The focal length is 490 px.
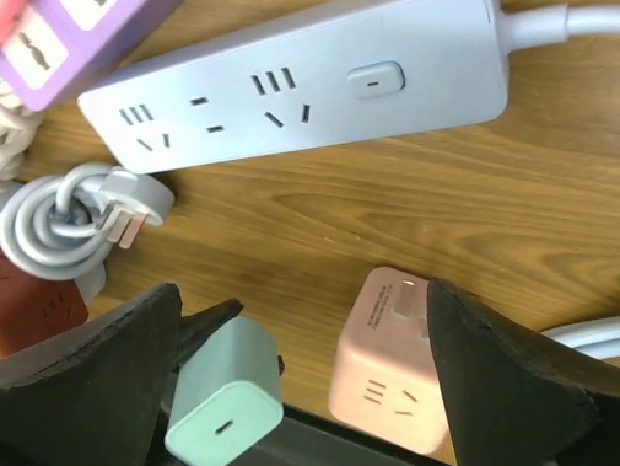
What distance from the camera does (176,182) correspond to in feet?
0.865

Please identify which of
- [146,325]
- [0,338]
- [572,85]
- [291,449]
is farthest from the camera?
[291,449]

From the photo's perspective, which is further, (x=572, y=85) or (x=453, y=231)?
(x=453, y=231)

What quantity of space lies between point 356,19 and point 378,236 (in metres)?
0.111

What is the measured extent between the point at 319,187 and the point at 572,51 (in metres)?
0.115

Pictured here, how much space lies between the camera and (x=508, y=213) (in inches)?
7.70

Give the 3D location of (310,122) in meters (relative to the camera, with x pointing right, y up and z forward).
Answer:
(0.000, 0.040, 0.174)

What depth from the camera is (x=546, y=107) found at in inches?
6.52

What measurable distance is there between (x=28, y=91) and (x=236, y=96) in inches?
4.23

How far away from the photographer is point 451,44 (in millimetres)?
136

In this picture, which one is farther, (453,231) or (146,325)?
(453,231)

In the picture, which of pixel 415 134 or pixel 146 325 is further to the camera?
pixel 415 134

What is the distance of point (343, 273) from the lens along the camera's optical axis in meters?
0.254

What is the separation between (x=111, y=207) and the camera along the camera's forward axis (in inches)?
10.50

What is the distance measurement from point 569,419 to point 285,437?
355 millimetres

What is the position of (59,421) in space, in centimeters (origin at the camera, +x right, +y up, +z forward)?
(-4.3, -3.2, 8.3)

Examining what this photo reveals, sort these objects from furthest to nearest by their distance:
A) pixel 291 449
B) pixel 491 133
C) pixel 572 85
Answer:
pixel 291 449, pixel 491 133, pixel 572 85

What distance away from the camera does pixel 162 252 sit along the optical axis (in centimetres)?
30.7

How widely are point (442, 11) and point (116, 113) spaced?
0.142 meters

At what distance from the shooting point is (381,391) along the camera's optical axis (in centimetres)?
20.5

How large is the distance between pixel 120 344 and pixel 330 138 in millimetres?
102

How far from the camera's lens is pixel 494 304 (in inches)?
8.91

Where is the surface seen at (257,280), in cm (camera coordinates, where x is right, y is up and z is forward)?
(-3.1, -2.8, 28.6)
